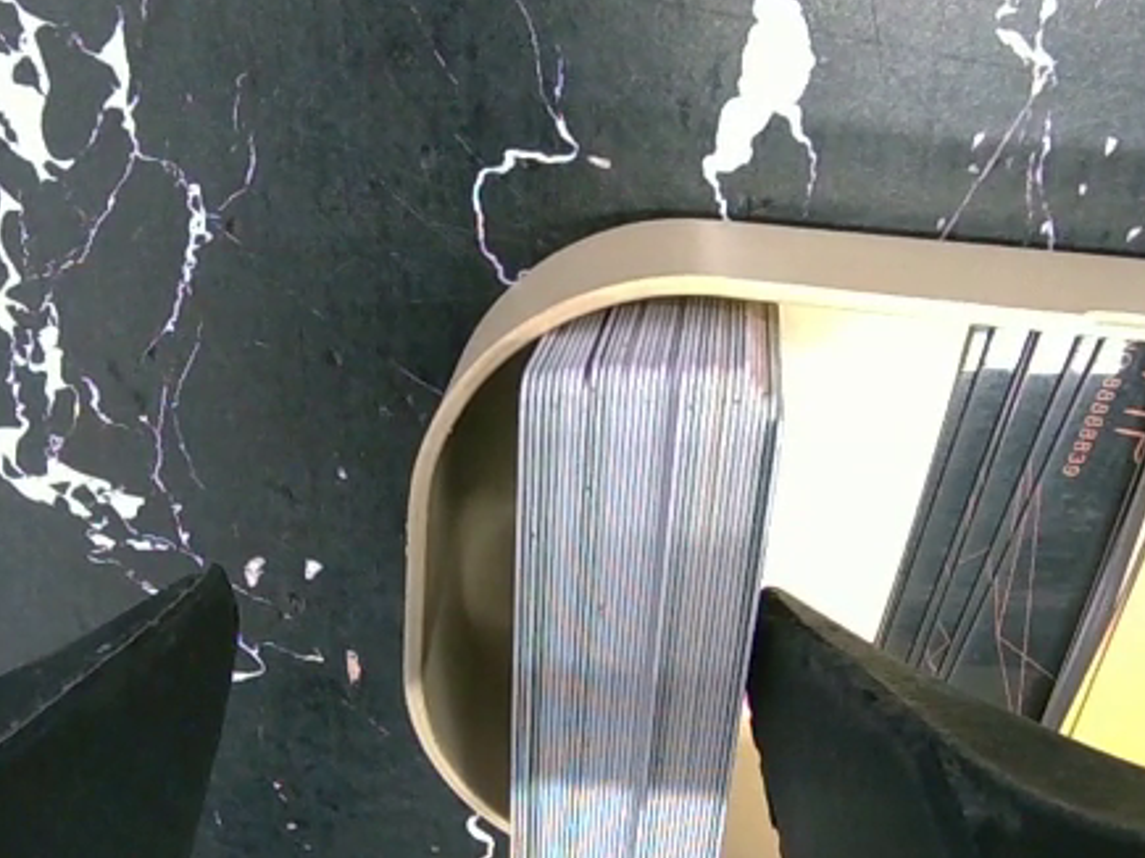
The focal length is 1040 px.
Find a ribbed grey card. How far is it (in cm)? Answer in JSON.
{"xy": [648, 461], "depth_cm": 12.2}
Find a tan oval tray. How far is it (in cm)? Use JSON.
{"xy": [1046, 280], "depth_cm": 13.8}
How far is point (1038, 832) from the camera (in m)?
0.067
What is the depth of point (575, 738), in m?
0.141
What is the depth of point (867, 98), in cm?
15.5
